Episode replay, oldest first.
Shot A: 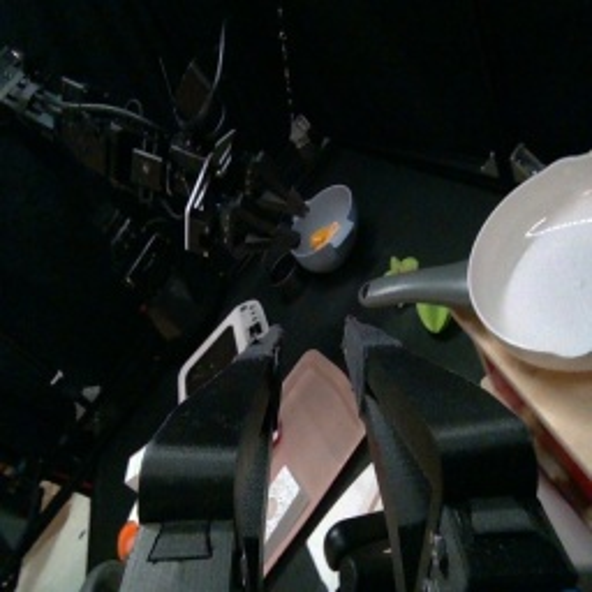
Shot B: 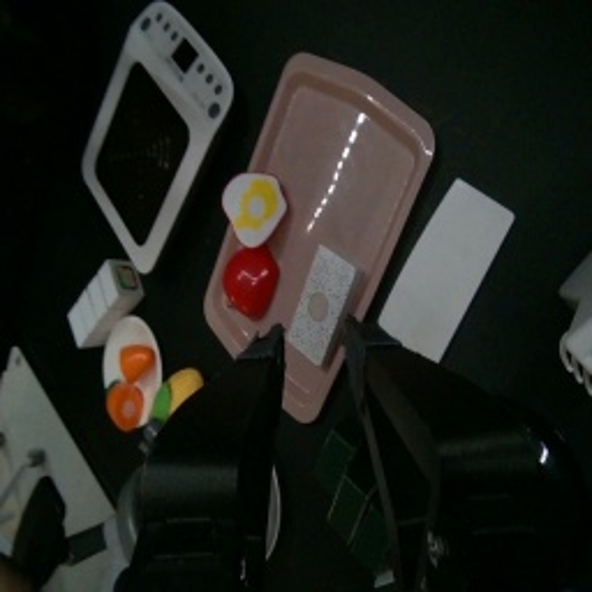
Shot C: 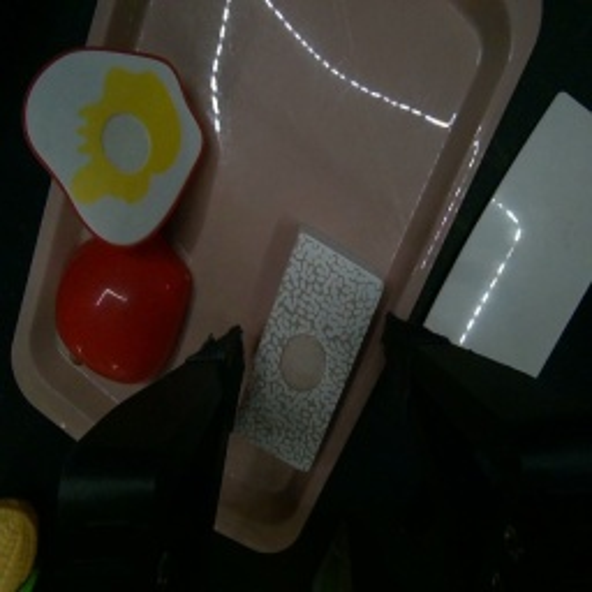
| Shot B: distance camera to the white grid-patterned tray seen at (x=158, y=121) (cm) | 40.7 |
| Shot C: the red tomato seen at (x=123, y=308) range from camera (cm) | 15.5 |
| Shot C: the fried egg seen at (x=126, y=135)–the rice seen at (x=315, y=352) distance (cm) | 10.3 |
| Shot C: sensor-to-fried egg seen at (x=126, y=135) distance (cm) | 14.5 |
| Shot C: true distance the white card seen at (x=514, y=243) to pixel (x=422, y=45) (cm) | 7.8 |
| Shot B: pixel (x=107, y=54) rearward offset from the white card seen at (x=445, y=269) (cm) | 20.9 |
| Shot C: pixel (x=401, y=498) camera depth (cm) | 18.8 |
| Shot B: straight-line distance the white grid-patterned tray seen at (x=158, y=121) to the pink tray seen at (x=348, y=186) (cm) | 22.9 |
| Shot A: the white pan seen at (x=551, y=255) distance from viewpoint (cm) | 18.7 |
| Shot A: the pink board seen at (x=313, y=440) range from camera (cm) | 44.9 |
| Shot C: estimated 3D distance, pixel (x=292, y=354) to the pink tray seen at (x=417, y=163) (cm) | 8.5 |
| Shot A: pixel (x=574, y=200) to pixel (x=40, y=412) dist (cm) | 102.2 |
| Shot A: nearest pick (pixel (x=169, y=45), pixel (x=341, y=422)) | pixel (x=341, y=422) |
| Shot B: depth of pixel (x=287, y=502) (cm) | 35.4 |
